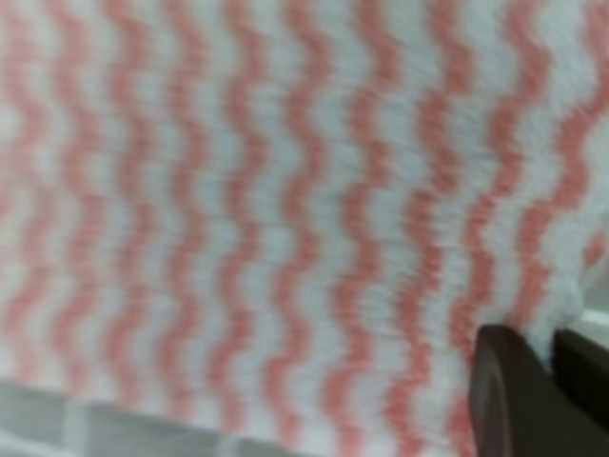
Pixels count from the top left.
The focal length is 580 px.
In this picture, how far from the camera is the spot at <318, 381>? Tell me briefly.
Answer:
Close to 149 mm.
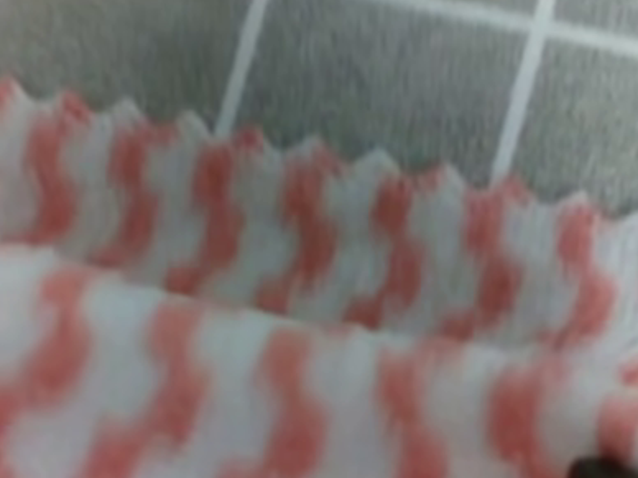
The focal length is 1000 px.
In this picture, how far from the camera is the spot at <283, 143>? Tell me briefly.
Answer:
Close to 173 mm.
